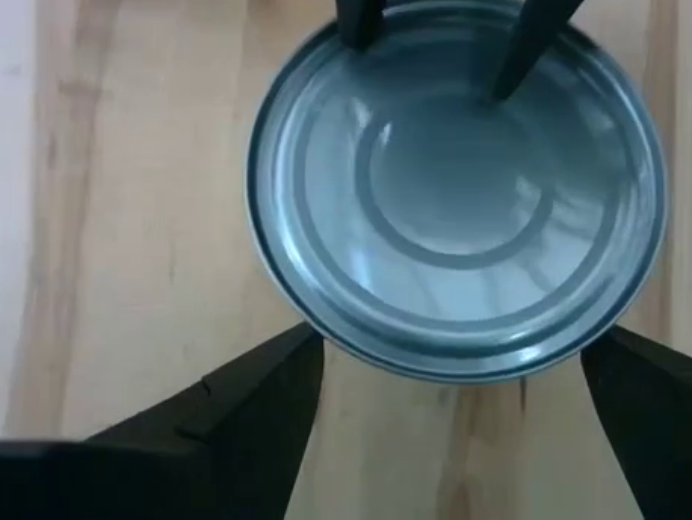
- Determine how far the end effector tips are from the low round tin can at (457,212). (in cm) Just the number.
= 2.8
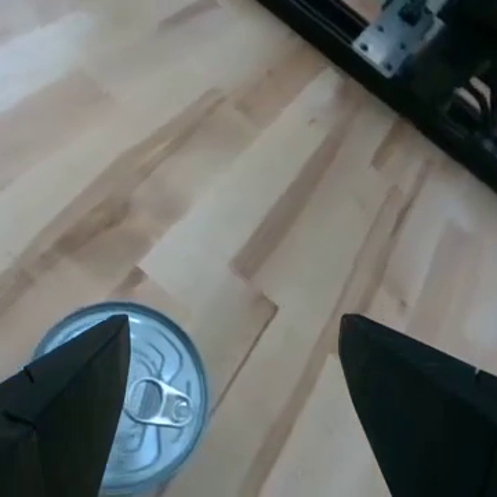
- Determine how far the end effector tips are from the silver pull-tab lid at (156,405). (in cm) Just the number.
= 11.6
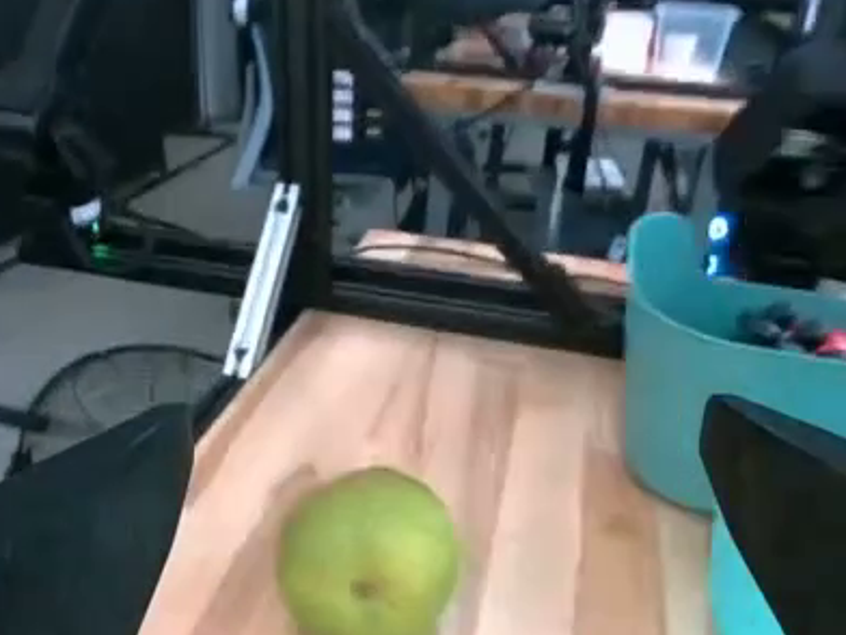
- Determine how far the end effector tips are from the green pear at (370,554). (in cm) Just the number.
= 19.4
